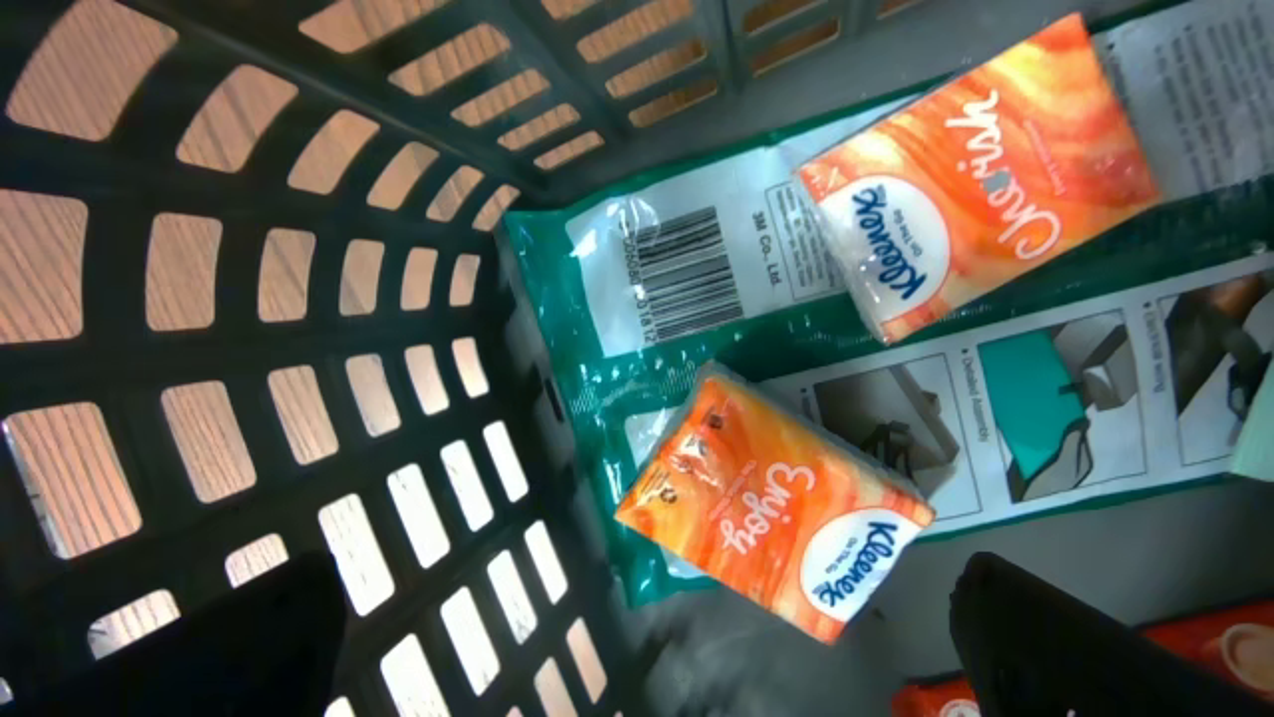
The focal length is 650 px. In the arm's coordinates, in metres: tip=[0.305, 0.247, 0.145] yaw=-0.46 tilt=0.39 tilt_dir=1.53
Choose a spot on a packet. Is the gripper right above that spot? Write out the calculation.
Packet: pixel (759, 496)
Spot straight below the gripper: (688, 451)
Gap right in the image ≈ 0.020 m
Gap up in the image ≈ -0.013 m
Image right, in the arm's axes = (cos(yaw), sin(yaw)) = (cos(-0.46), sin(-0.46)) = (0.896, -0.444)
Image up, in the arm's axes = (-sin(yaw), cos(yaw)) = (0.444, 0.896)
Move = gap right × image right + gap up × image up = 0.020 × (0.896, -0.444) + (-0.013) × (0.444, 0.896) = (0.012, -0.021) m
New position = tip + move = (0.305, 0.247) + (0.012, -0.021) = (0.317, 0.226) m
Length of the move = √(0.012² + (-0.021)²) = 0.024 m
Lined up (within 0.02 m)? 0.024 ≥ 0.02, so no
